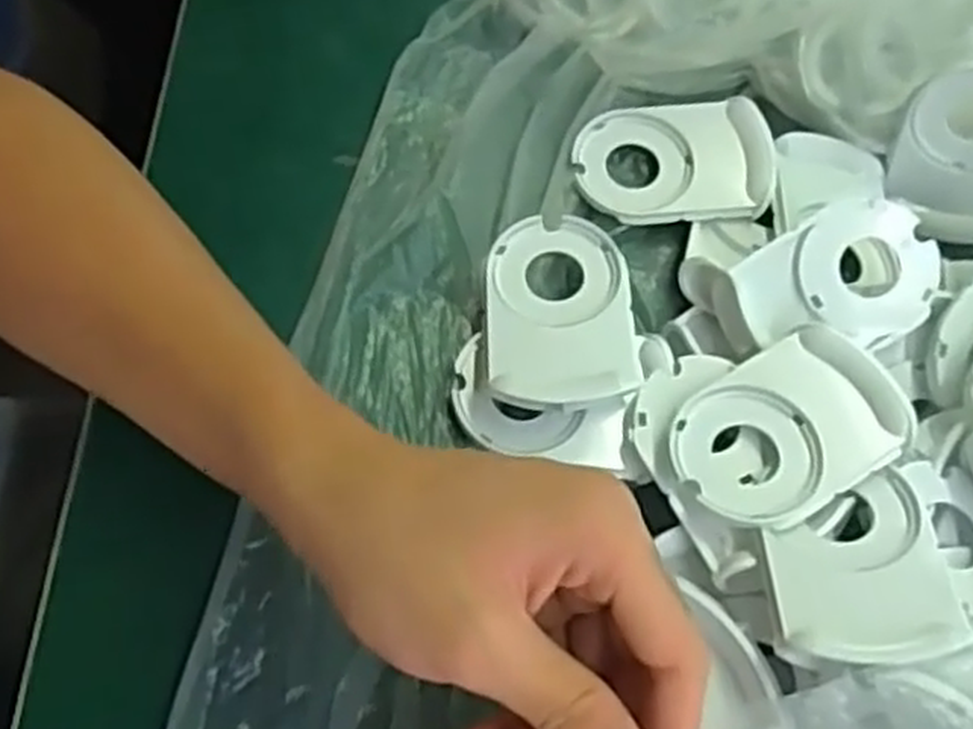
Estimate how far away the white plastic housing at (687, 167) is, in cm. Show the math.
Opposite edges: (571, 164), (775, 152)
Physical size: about 8.8 cm
Apparent size = sqrt((775 - 571)^2 + (164 - 152)^2) = 204 px
Focal length: about 1000 px
Distance from the camera = focal length * physical size / apparent size = 1000 * 8.8 / 204 = 43.1 cm
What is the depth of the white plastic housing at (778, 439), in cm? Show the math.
Opposite edges: (695, 491), (884, 369)
Physical size: about 8.1 cm
Apparent size = sqrt((884 - 695)^2 + (491 - 369)^2) = 225 px
Distance from the camera = focal length * physical size / apparent size = 1000 * 8.1 / 225 = 36.0 cm
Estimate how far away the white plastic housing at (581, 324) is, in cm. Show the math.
Opposite edges: (565, 216), (565, 406)
Physical size: about 7.4 cm
Apparent size = 406 - 216 = 190 px
Distance from the camera = focal length * physical size / apparent size = 1000 * 7.4 / 190 = 38.9 cm
